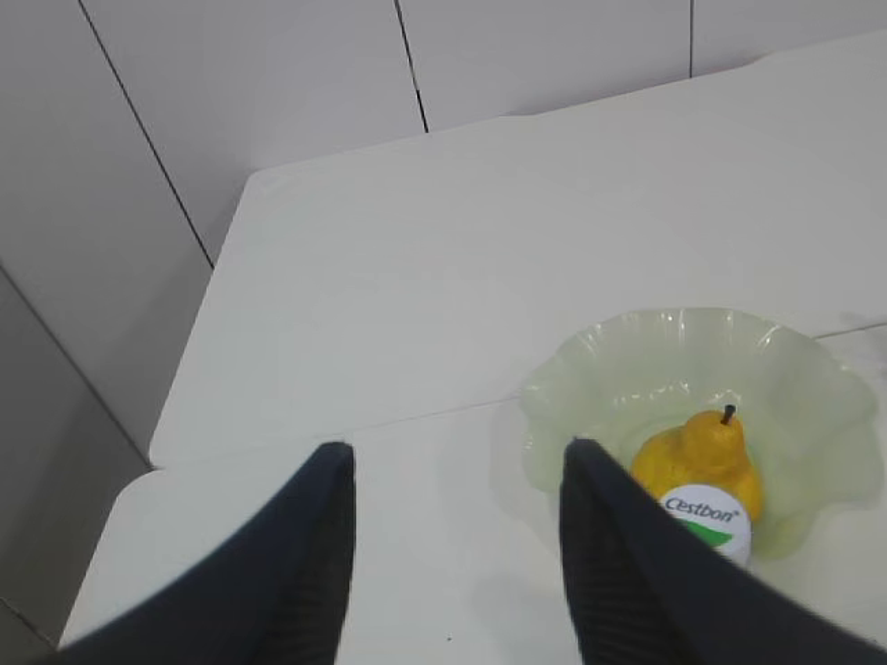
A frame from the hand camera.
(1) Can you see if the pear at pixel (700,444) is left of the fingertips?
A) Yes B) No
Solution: B)
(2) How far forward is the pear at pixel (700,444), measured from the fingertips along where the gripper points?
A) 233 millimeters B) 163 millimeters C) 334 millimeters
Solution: A)
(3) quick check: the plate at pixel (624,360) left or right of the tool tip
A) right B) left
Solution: A)
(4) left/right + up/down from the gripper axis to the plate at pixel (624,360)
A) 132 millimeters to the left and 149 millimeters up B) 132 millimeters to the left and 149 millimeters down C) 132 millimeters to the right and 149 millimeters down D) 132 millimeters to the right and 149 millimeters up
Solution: C)
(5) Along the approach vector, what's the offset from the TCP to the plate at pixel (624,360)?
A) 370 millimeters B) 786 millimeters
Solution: A)
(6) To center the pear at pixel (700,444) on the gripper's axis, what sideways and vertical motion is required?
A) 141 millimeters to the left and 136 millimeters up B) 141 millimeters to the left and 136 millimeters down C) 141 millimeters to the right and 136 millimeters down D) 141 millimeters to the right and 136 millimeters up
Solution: C)
